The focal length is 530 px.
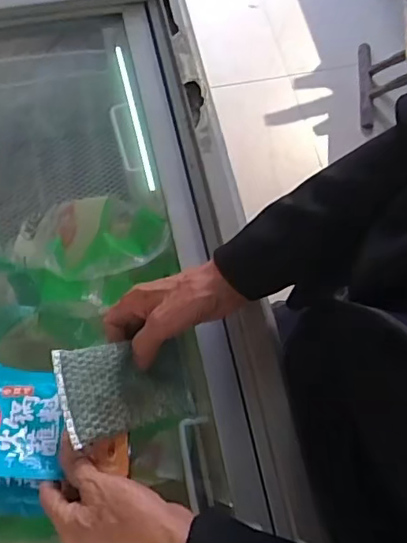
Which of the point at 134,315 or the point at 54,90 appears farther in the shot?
the point at 54,90

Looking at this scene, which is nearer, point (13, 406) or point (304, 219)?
point (304, 219)

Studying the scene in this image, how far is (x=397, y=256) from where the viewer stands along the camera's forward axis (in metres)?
0.297

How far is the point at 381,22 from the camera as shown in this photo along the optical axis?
2.046 metres

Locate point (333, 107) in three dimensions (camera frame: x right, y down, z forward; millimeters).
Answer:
(412, -529, 1711)

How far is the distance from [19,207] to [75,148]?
5.32 inches

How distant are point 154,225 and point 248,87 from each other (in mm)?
1236

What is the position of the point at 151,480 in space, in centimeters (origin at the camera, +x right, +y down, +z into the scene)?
(-5.5, 21.1, 54.7)

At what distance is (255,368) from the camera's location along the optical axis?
1.948 feet

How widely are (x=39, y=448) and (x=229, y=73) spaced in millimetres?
1481

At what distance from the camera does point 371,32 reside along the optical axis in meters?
2.038

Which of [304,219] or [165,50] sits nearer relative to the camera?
[304,219]

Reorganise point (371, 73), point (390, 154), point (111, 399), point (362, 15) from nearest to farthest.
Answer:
point (390, 154) < point (111, 399) < point (371, 73) < point (362, 15)

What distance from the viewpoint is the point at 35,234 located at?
726mm

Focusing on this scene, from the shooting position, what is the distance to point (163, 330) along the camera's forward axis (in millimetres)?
473

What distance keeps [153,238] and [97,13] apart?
0.336 metres

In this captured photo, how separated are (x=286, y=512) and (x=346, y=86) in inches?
59.28

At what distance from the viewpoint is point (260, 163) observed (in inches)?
66.38

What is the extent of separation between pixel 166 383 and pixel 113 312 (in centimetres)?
8.5

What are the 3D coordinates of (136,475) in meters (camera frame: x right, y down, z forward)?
(-0.070, 0.207, 0.547)

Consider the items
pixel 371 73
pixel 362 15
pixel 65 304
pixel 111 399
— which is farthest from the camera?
pixel 362 15

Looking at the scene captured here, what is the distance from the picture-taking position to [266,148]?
169.2 centimetres

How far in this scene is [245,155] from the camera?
1687 mm
